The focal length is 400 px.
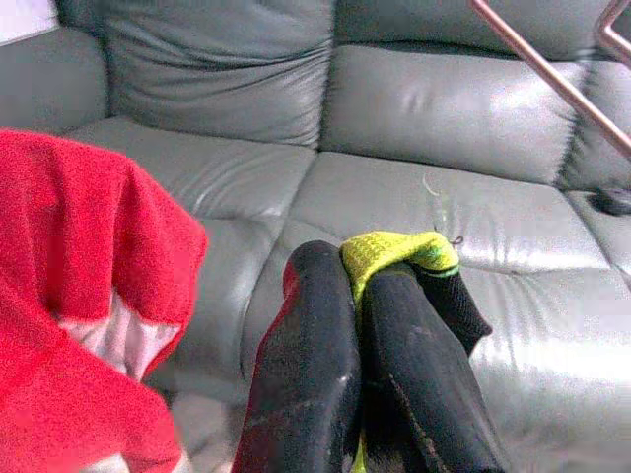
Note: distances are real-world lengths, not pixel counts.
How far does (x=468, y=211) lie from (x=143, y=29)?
770 mm

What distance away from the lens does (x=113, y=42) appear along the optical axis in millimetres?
888

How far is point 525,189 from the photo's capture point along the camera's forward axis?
833 mm

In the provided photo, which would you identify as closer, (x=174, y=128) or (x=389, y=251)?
(x=389, y=251)

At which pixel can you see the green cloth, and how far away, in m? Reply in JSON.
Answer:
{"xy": [394, 251], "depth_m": 0.082}

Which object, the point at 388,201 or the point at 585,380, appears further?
the point at 388,201

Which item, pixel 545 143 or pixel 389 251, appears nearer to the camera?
pixel 389 251

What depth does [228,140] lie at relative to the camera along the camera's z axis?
879 mm

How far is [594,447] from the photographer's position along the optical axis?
0.519 metres

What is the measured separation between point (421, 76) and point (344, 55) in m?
0.178

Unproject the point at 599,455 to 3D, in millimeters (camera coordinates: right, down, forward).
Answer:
(376, 295, 532)

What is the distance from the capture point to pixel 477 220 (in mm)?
718

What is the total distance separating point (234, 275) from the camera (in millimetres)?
569

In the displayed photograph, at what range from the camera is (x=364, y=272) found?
0.258ft

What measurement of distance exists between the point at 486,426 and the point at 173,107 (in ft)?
3.095

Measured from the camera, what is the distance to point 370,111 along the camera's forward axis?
0.872 metres

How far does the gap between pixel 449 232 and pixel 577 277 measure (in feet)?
0.683

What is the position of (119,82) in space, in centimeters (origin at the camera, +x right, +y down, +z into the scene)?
(-44.7, -34.5, 90.1)
